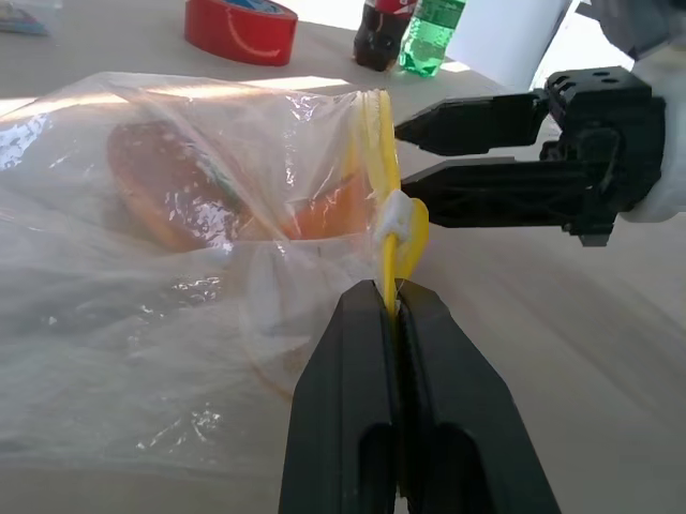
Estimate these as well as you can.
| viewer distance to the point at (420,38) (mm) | 551 |
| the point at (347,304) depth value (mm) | 81 |
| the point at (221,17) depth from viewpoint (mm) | 393 |
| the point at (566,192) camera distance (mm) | 148 |
